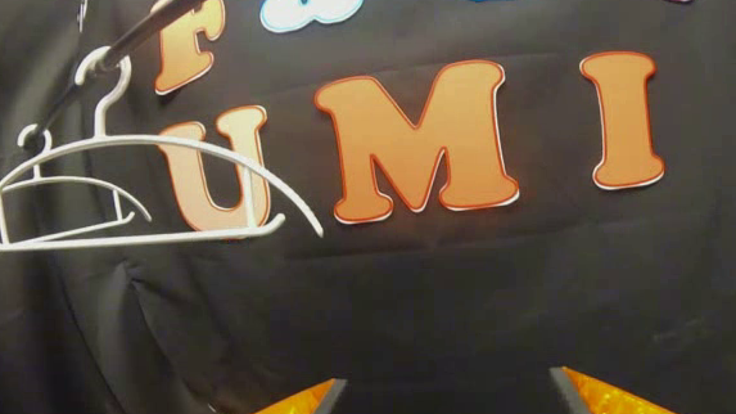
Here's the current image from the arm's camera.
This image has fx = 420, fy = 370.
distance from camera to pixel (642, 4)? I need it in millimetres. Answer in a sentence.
From where the picture was taken, pixel (642, 4) is about 611 mm away.
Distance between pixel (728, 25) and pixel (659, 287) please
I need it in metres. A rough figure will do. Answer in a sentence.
A straight line from pixel (728, 25) to pixel (659, 287) would be 0.70 m long.
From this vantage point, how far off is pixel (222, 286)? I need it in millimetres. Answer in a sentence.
The distance between the lens and pixel (222, 286) is 975 mm.
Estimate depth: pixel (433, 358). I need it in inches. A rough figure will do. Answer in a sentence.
The depth of pixel (433, 358) is 35 in.
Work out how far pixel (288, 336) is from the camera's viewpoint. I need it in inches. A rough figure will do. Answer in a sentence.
Pixel (288, 336) is at a depth of 38 in.
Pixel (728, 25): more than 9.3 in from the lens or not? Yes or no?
Yes
